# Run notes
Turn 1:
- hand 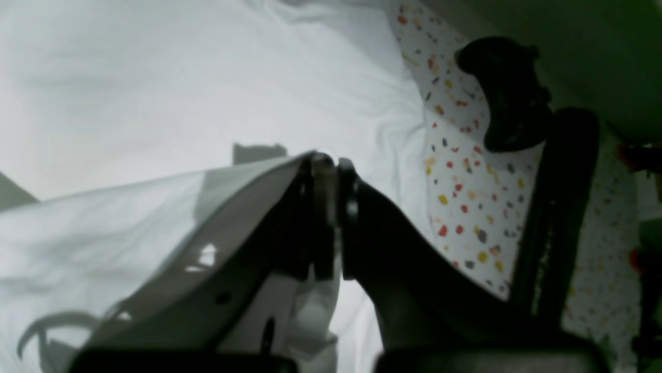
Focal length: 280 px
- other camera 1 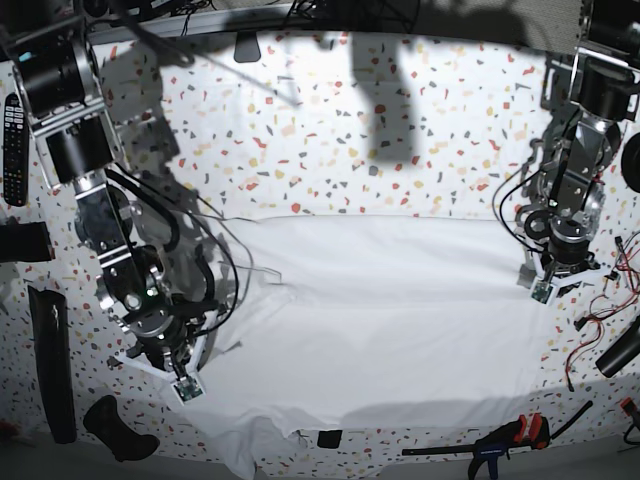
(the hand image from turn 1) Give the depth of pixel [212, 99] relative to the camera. approximately 0.219 metres
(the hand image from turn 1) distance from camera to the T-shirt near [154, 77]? approximately 0.205 metres
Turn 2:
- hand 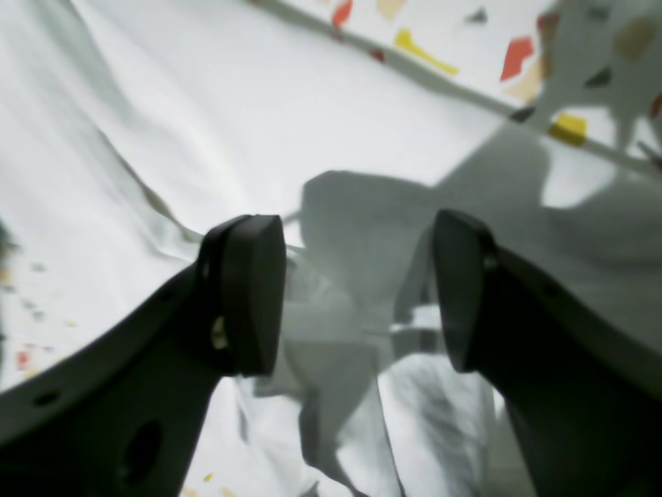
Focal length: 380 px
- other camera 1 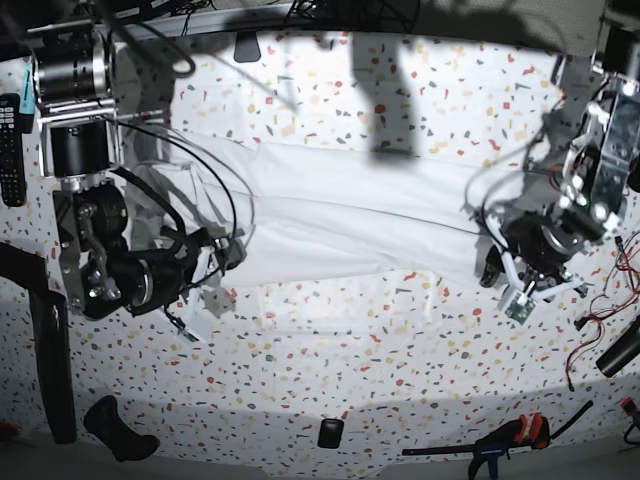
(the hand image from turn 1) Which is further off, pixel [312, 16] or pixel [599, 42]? pixel [599, 42]
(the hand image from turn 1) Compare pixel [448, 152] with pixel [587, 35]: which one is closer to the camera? pixel [448, 152]
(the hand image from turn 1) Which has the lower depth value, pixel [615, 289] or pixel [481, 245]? pixel [481, 245]
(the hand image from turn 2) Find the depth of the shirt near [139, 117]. approximately 0.188 metres
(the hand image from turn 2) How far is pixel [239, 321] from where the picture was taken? approximately 0.088 metres
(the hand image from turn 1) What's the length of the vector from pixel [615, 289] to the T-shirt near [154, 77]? approximately 0.577 metres
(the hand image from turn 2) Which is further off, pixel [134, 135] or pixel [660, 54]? pixel [134, 135]
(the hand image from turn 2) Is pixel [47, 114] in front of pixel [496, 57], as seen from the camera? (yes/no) no
